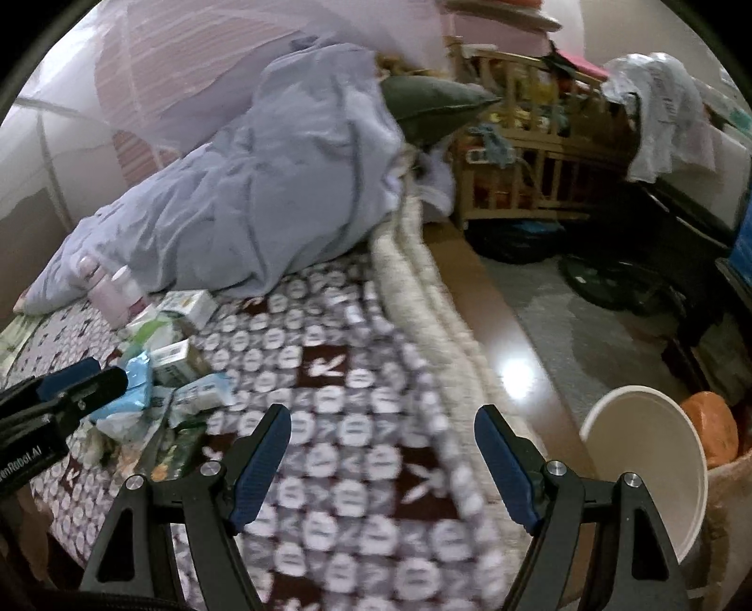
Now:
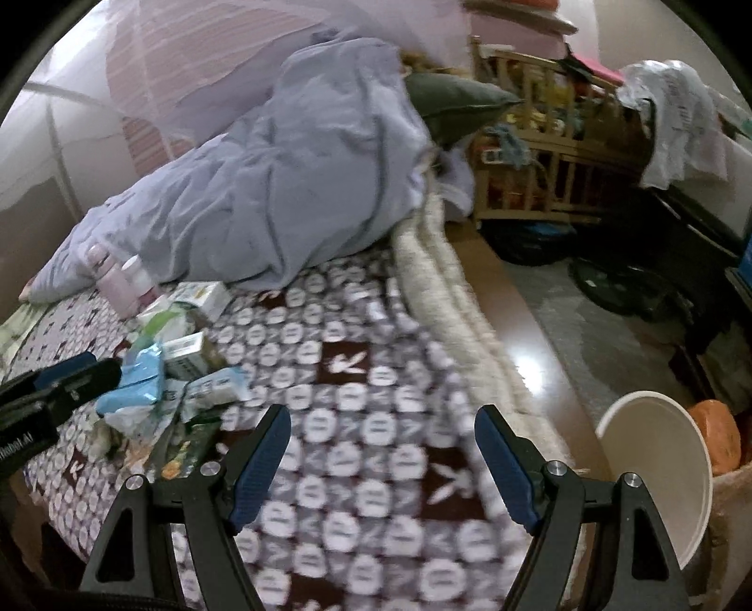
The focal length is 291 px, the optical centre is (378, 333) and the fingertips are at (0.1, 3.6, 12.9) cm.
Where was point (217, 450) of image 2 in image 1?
[203, 453]
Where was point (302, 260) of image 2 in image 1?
[283, 266]
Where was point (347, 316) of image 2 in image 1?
[327, 320]
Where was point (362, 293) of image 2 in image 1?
[340, 298]
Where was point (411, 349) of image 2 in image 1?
[386, 351]
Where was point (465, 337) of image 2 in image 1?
[438, 337]
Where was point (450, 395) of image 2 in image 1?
[422, 395]
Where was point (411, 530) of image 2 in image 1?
[386, 530]
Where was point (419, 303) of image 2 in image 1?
[394, 306]
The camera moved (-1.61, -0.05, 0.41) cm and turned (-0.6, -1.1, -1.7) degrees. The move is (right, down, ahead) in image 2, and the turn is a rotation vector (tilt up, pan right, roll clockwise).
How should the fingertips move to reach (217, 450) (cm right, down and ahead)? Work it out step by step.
Match in image 1: (203, 453)
Lens distortion: too large to triangulate
Depth by eye: about 21.6 cm
Right of the camera: about -14.5 cm
Down from the camera: about 10.5 cm
Offset = (right, down, depth) - fingertips = (-14.5, 10.5, 21.6) - (0.1, 3.6, 12.9) = (-14.6, 6.9, 8.7) cm
Would closing now pinch that exact spot? no
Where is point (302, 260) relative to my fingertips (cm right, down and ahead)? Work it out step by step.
Match in image 1: (283, 266)
Lens distortion: too large to triangulate
Depth by eye: about 32.1 cm
Right of the camera: about -8.8 cm
Down from the camera: about -8.5 cm
Offset = (right, down, depth) - fingertips = (-8.8, -8.5, 32.1) - (0.1, 3.6, 12.9) = (-8.9, -12.1, 19.2) cm
Would closing now pinch that exact spot? no
